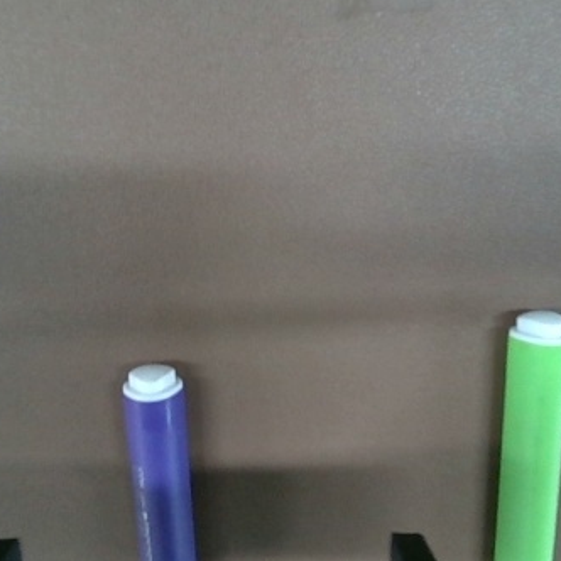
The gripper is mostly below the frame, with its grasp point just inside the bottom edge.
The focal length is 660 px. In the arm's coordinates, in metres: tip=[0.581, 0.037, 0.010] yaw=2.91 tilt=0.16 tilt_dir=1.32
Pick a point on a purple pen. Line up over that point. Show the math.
Purple pen: pixel (164, 534)
Where the gripper would land: (213, 507)
Offset right in the picture ≈ -0.013 m
Offset up in the picture ≈ -0.003 m
Picture right, in the arm's axes = (cos(yaw), sin(yaw)) = (cos(2.91), sin(2.91)) = (-0.973, 0.230)
Picture up, in the arm's axes = (-sin(yaw), cos(yaw)) = (-0.230, -0.973)
Move = offset right · picture right + offset up · picture up = -0.013 · (-0.973, 0.230) + (-0.003) · (-0.230, -0.973) = (0.013, 0.000) m
Goal = tip + move = (0.581, 0.037) + (0.013, 0.000) = (0.594, 0.037) m
Length of the move = √(0.013² + 0.000²) = 0.013 m
Already lined up (within 0.02 m)? 0.013 < 0.02, so yes
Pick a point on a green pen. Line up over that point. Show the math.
Green pen: pixel (536, 468)
Where the gripper would land: (213, 507)
Offset right in the picture ≈ 0.087 m
Offset up in the picture ≈ 0.013 m
Picture right, in the arm's axes = (cos(yaw), sin(yaw)) = (cos(2.91), sin(2.91)) = (-0.973, 0.230)
Picture up, in the arm's axes = (-sin(yaw), cos(yaw)) = (-0.230, -0.973)
Move = offset right · picture right + offset up · picture up = 0.087 · (-0.973, 0.230) + 0.013 · (-0.230, -0.973) = (-0.088, 0.007) m
Goal = tip + move = (0.581, 0.037) + (-0.088, 0.007) = (0.493, 0.044) m
Length of the move = √((-0.088)² + 0.007²) = 0.088 m
Already lined up (within 0.02 m)? 0.088 ≥ 0.02, so no
